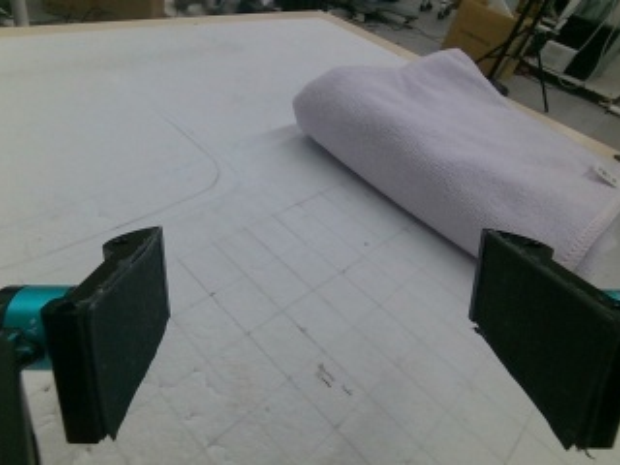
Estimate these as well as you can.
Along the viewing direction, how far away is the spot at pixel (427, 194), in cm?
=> That's 23.6 centimeters.
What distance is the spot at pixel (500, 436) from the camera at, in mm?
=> 162 millimeters from the camera.
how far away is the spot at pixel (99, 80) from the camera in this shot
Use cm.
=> 28.6 centimeters, roughly.
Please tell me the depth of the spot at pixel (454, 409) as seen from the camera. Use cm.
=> I'd estimate 16.5 centimeters.
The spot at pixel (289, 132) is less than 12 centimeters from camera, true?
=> nope
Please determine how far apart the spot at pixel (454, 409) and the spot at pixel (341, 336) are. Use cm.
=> About 5.0 centimeters apart.
